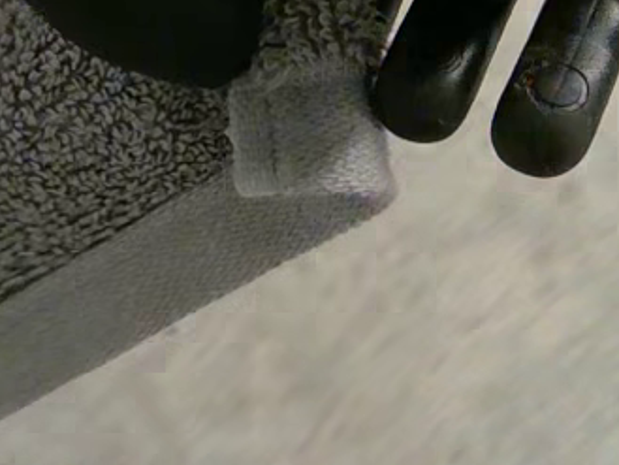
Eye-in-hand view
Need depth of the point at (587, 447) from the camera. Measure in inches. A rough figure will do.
Approximately 23 in.

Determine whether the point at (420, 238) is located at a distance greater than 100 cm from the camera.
No.

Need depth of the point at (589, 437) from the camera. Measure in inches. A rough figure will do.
Approximately 23 in.

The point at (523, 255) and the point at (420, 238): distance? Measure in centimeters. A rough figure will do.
Approximately 8 cm.

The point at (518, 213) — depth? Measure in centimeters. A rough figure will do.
Approximately 57 cm.

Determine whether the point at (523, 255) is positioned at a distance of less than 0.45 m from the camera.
No.

